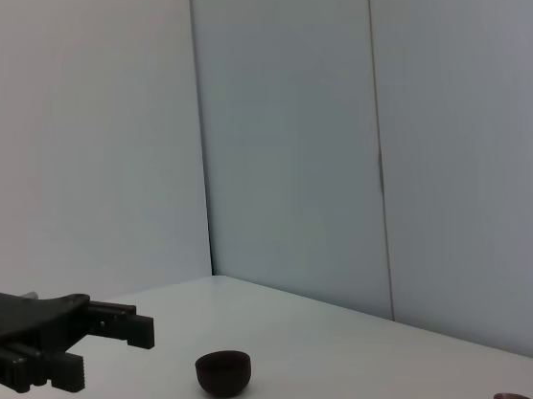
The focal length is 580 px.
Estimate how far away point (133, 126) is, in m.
0.931
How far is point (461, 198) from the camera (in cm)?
61.6
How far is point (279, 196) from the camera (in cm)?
86.7
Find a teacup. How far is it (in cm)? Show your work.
Pixel: (224, 371)
Opposite edges: (196, 374), (250, 374)
Apparent size = 250 - 196 = 54 px
Actual size ≈ 4.8 cm
Depth = focal length * actual size / apparent size = 580 * 4.8 / 54 = 51.6 cm
